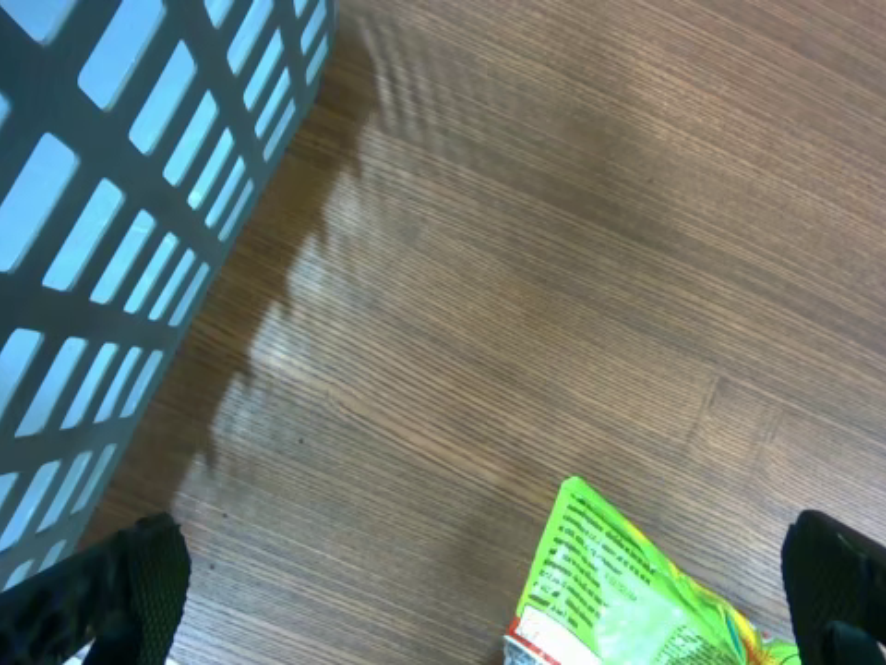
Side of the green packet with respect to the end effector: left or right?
Right.
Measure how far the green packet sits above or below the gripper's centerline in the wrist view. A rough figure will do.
Down: 14 cm.
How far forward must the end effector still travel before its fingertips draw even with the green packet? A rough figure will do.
10 cm.
